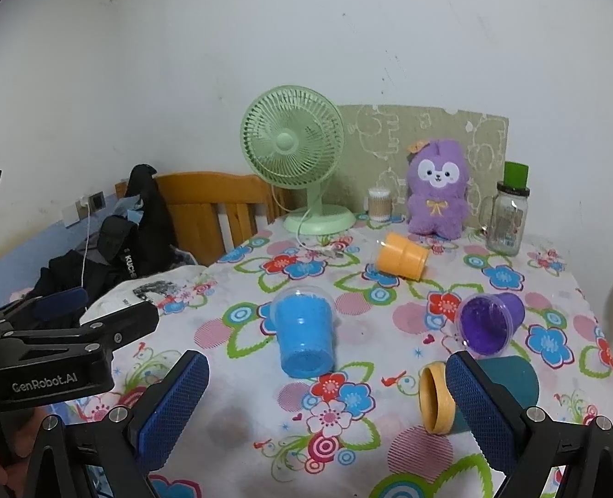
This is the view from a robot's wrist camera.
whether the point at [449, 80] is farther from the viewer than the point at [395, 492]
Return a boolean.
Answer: True
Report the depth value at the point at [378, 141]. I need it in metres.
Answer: 0.648 metres
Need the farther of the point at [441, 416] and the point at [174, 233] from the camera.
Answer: The point at [174, 233]
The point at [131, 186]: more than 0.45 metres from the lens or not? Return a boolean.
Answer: True
